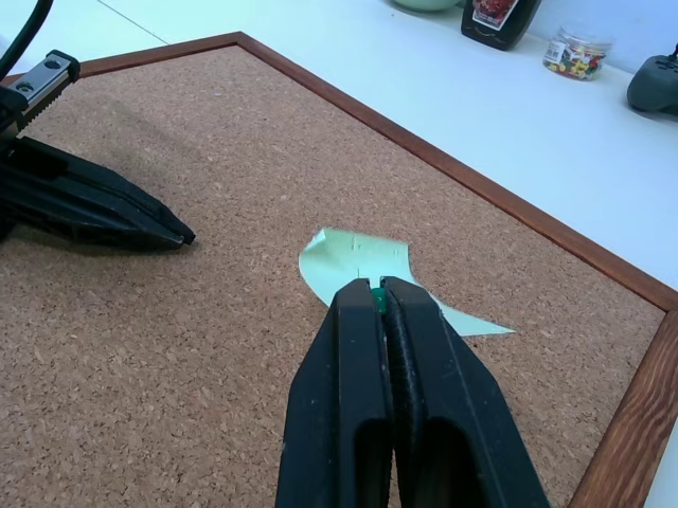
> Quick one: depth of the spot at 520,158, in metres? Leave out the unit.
0.307
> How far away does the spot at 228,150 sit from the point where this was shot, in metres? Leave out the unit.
0.248
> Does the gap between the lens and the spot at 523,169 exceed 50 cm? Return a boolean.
False
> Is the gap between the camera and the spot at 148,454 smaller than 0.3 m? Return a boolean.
True
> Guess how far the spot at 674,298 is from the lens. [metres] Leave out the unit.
0.209
